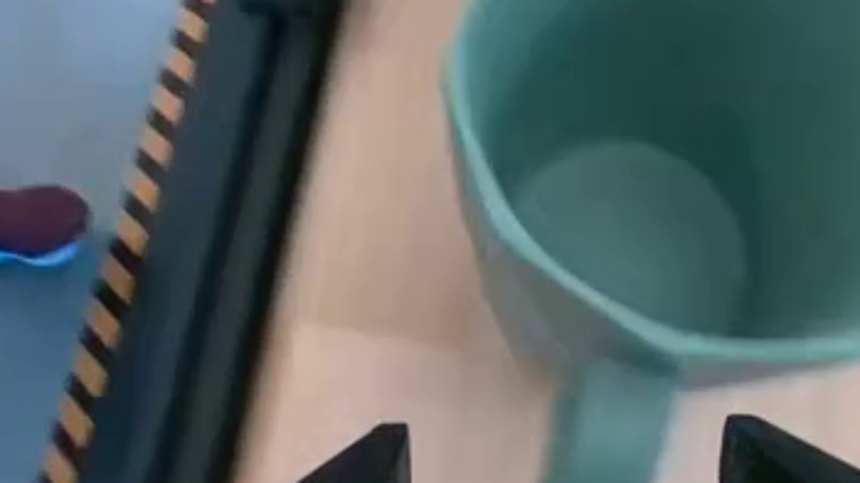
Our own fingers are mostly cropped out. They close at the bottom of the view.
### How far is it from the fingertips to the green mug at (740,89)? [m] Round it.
The gap is 0.11 metres.

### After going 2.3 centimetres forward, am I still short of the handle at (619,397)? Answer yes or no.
no

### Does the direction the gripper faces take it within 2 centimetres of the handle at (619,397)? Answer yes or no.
yes

